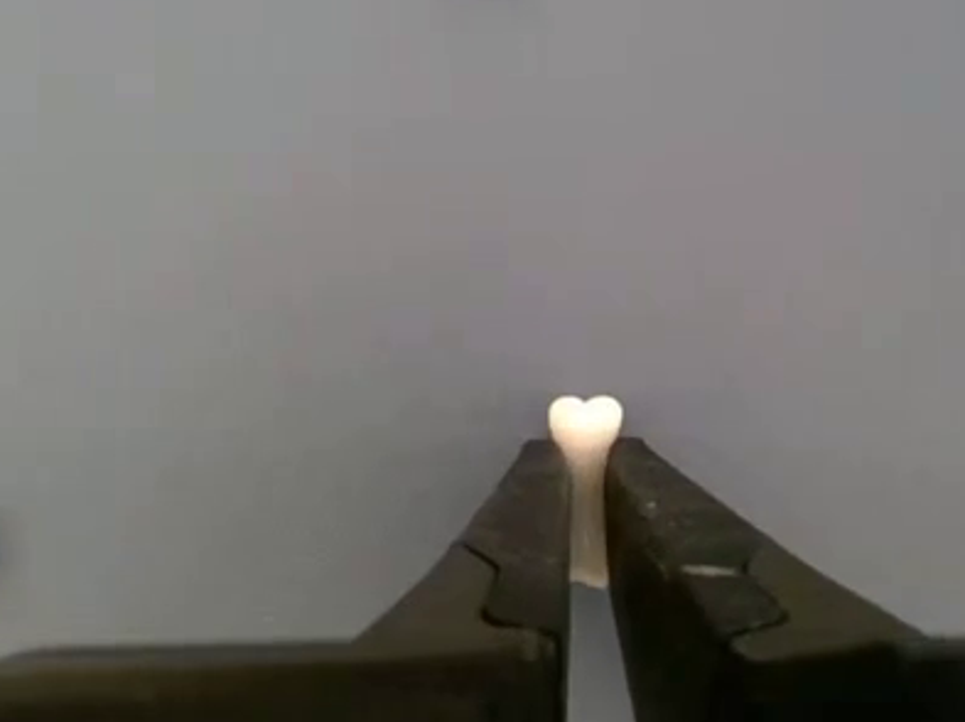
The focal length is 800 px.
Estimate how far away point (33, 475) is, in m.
0.103
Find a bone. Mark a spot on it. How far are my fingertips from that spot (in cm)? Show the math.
Where the fingertips would meet: at (583, 491), depth ≈ 10.9 cm
Bone: at (588, 421), depth ≈ 10.1 cm
Ahead = object depth - fingertip depth = 10.1 - 10.9 = -0.8 cm
Right of the fingertips ≈ 0.0 cm
Down from the fingertips ≈ -1.0 cm
Total distance = sqrt(ahead^2 + right^2 + down^2) = sqrt((-0.8)^2 + 0.0^2 + (-1.0)^2) = 1.3 cm
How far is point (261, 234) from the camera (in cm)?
10.5
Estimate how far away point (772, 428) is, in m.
0.105
